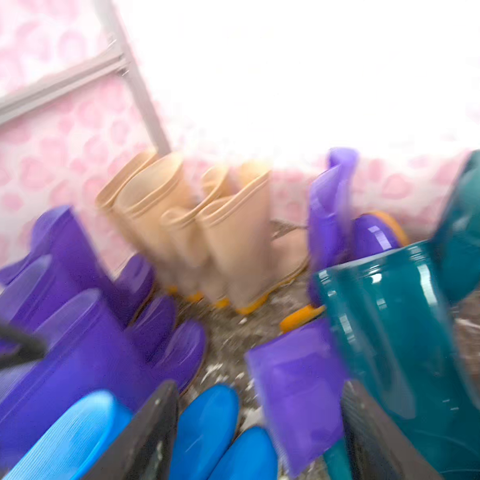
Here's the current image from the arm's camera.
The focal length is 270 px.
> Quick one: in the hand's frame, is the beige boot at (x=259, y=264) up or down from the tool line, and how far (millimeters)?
170 down
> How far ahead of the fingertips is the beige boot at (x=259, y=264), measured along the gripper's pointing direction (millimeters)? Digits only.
365
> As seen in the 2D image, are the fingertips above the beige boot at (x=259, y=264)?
no
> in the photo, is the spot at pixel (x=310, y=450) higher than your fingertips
no
